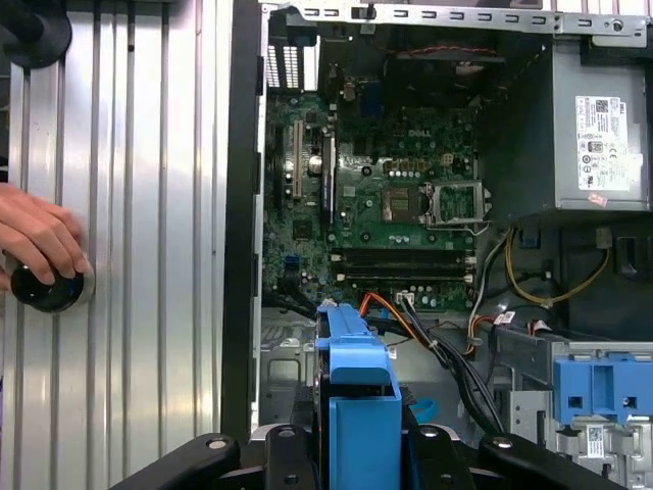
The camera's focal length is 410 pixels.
What depth does the camera see the black knob at (46,291) at? Give it in centimetres.
40.9 centimeters
Between the metal drive cage at (528,410) and pixel (180,65), how much farther out is the latter? Give it in centimetres.
17.2 centimeters
Which is farther out, the disk at (357,399) or pixel (596,168)?
Pixel (596,168)
How far is the disk at (357,399) from pixel (596,168)? Give it in centimetres.
31.5 centimeters
Estimate the camera's range to pixel (163,99). Give it in centimetres.
47.7 centimeters
From the camera, how far is pixel (157,379)? Give it in centimetres.
45.8 centimeters
